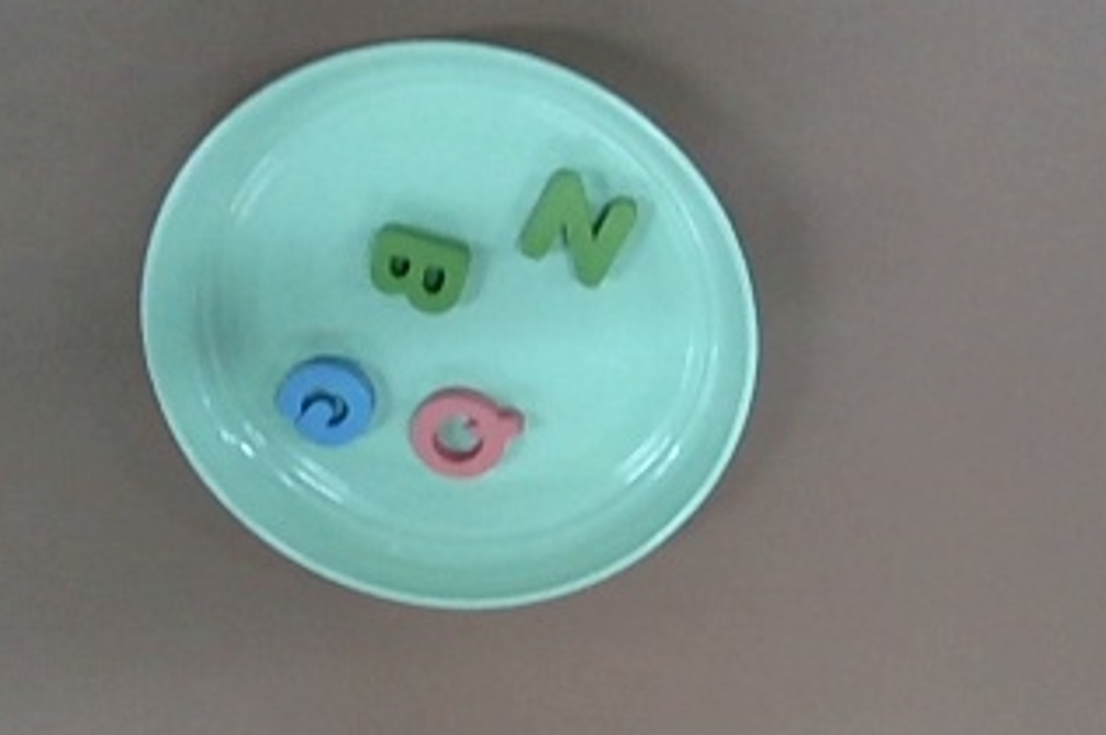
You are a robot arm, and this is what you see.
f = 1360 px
Suppose another picture is butted against this photo's right edge. Is the pale mint green plate at (243, 232) nearer that shared border than the opposite edge?

no

To keep the part of the pale mint green plate at (243, 232) in the shot while discarding one half, left or right, which half goes?

right

